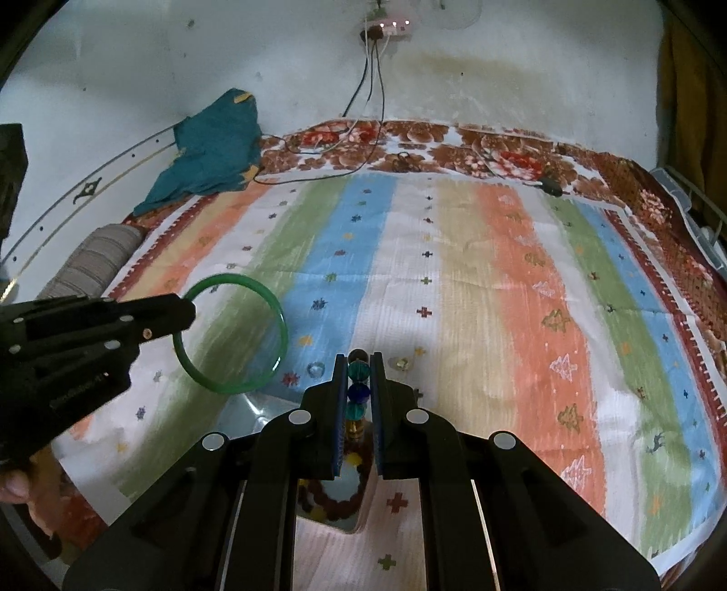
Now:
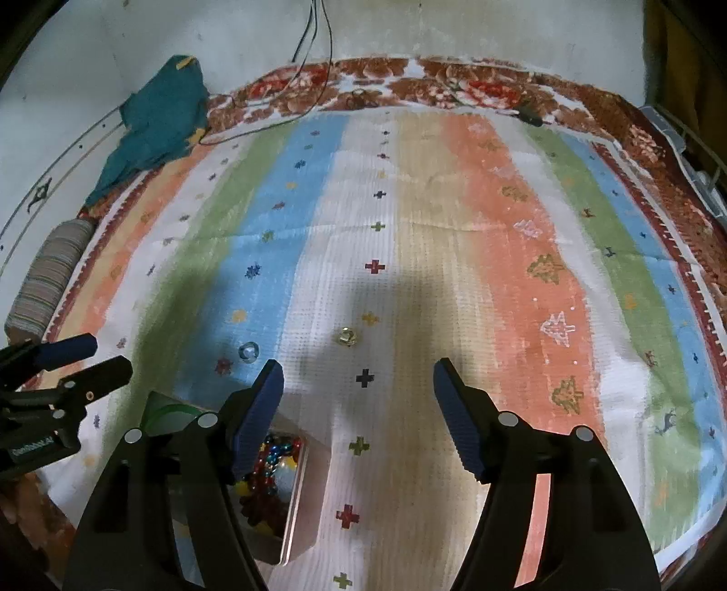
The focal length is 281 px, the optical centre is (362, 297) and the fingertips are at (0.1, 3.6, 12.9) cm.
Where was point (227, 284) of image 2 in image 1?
[293, 313]
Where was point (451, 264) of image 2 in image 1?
[483, 315]
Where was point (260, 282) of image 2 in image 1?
[326, 315]
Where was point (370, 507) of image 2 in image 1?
[417, 495]
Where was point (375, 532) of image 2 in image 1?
[420, 516]
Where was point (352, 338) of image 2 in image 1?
[406, 365]
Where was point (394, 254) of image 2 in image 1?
[439, 304]
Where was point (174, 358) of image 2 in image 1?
[240, 369]
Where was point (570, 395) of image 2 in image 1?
[572, 418]
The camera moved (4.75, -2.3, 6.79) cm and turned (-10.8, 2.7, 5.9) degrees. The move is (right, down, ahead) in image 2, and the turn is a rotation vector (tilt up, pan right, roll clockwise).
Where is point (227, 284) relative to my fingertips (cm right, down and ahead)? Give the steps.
In image 1: (293, 313)
Lens distortion: too large to triangulate
Depth by eye ≈ 30.5 cm
Right of the camera ≈ -16.1 cm
Down from the camera ≈ -1.5 cm
From the fingertips = (right, down, depth) - fingertips = (-16.1, -1.5, 30.5) - (0.1, 3.6, 12.9) = (-16.2, -5.1, 17.6) cm
Between the fingers? no
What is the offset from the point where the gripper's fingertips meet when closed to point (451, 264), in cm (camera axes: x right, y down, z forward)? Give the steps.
In image 1: (483, 315)
Lens distortion: too large to triangulate
Depth by eye ≈ 27.7 cm
Right of the camera ≈ 9.1 cm
Down from the camera ≈ -3.4 cm
From the fingertips = (right, down, depth) - fingertips = (9.1, -3.4, 27.7) - (0.1, 3.6, 12.9) = (9.0, -7.0, 14.8) cm
Between the fingers? no
